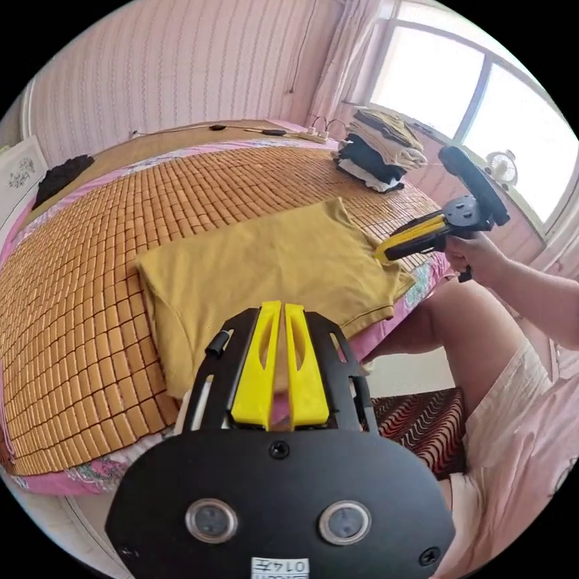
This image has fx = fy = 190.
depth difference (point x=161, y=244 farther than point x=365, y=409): 24.9 centimetres
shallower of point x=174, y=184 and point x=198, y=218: point x=198, y=218
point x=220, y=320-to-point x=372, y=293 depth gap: 8.0 centimetres
